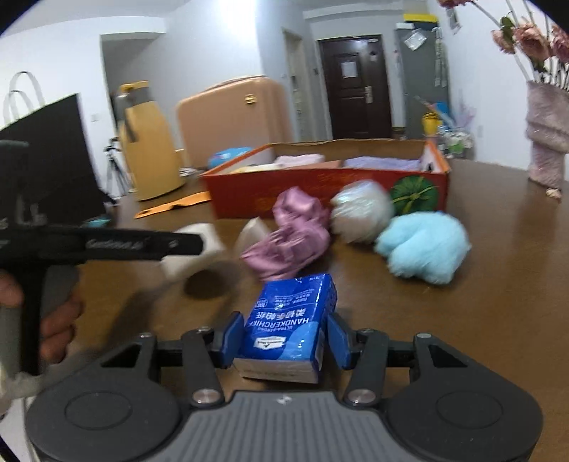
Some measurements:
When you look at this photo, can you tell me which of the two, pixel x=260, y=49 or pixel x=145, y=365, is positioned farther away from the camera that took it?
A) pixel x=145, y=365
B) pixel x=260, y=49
B
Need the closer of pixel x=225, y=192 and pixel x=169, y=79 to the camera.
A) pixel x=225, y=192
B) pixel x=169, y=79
A
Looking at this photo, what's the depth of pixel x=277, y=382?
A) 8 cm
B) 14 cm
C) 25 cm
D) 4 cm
B
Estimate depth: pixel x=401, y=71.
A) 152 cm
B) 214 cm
B
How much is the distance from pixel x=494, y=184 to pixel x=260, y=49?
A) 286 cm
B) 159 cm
A
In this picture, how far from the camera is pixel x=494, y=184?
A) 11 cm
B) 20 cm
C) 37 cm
C
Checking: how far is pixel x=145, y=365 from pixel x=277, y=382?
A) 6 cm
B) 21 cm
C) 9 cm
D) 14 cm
C
